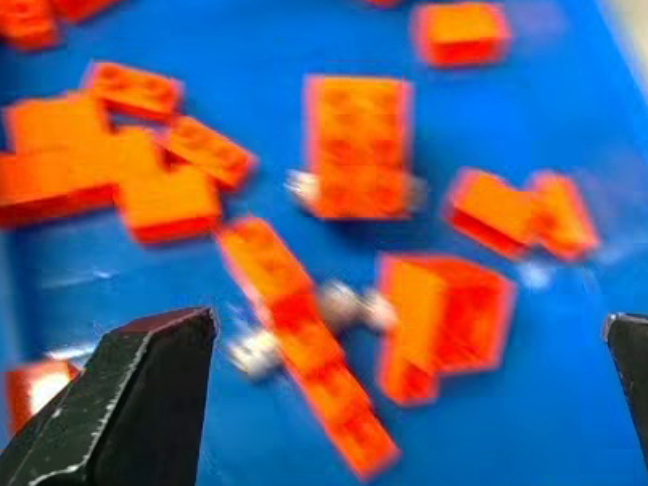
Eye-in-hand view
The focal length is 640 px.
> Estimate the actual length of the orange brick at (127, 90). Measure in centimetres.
Approx. 3.4cm.
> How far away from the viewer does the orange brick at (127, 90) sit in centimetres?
Approx. 22.1cm.
